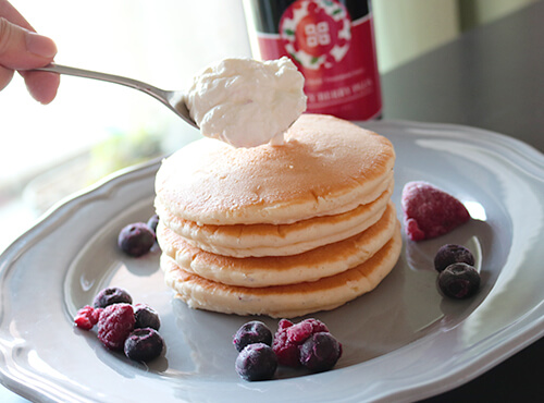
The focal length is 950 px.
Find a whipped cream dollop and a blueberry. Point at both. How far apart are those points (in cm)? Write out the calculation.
Whipped cream dollop: at (247, 100), depth: about 38.5 cm
Blueberry: at (459, 281), depth: about 36.8 cm
Offset across the image: about 10.9 cm
Depth offset = 38.5 - 36.8 = 1.7 cm
Total distance = sqrt(offset across the image^2 + depth offset^2) = sqrt(10.9^2 + 1.7^2) = 11.0 cm
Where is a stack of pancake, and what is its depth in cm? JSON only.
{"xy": [280, 219], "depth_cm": 36.8}
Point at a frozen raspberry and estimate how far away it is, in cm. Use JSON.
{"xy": [430, 211], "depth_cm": 41.4}
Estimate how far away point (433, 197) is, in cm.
41.7
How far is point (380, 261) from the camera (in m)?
0.39
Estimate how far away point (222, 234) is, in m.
0.37
